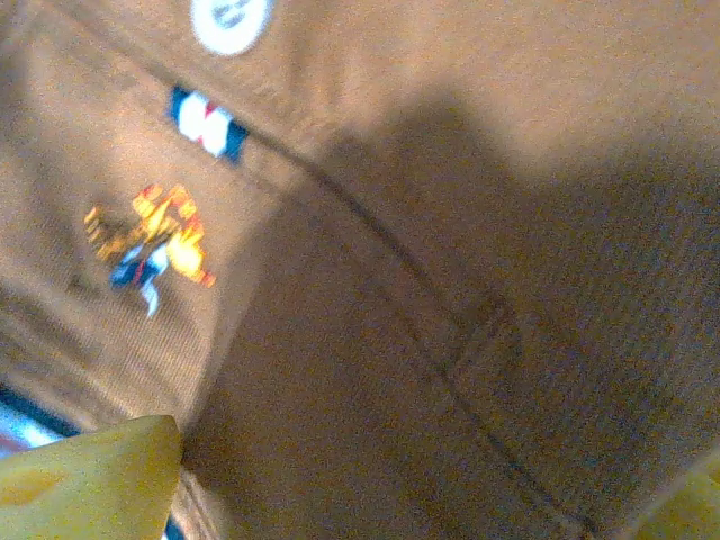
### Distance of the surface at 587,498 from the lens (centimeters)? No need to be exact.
~8 cm.

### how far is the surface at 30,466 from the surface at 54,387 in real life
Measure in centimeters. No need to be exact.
~4 cm.

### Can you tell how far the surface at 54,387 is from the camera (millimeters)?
~108 mm.

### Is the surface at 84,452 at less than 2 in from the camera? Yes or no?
No.

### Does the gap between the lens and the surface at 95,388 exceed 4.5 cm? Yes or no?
Yes.

